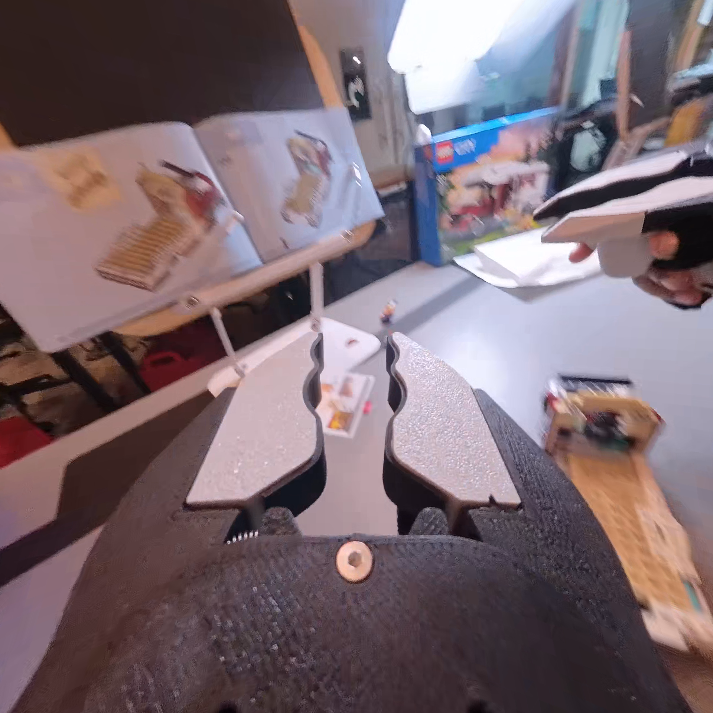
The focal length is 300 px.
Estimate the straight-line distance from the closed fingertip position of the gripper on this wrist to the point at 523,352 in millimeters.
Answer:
307

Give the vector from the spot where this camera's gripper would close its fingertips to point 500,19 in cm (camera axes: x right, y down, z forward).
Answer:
(25.2, -58.3, 38.1)

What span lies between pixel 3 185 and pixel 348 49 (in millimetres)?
4987

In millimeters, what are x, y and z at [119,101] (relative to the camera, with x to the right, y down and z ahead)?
(-190, -205, 241)

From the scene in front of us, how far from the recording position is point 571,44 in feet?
1.977

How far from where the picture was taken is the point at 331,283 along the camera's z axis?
5.928 ft

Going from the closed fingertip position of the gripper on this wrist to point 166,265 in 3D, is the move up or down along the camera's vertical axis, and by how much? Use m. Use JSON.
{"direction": "up", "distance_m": 0.070}

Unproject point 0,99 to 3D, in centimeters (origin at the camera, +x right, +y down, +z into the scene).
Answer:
(-24.7, -17.8, 20.7)

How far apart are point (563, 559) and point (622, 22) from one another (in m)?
7.739

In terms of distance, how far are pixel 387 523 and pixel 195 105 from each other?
399 mm

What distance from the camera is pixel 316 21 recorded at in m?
3.422

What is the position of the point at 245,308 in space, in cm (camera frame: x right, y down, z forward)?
(-91.6, -39.3, 246.3)

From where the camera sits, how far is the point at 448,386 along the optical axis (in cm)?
9.5

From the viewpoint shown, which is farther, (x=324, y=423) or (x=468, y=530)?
(x=324, y=423)

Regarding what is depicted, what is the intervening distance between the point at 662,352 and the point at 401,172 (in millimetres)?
1951

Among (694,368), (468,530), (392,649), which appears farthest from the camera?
(694,368)

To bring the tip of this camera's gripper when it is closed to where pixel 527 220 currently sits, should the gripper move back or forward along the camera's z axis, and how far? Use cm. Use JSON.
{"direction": "forward", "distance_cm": 48.5}

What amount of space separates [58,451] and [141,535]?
48.7 cm

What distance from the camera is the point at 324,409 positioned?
356mm

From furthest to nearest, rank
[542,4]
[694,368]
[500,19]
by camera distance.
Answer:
[500,19] > [542,4] > [694,368]

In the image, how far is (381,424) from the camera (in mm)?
324

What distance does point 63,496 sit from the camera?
0.326 m

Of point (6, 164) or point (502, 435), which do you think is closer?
point (502, 435)

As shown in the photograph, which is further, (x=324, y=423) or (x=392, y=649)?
(x=324, y=423)

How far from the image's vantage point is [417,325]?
18.50 inches

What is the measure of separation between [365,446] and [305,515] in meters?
0.084

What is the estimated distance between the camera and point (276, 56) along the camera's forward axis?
309 mm
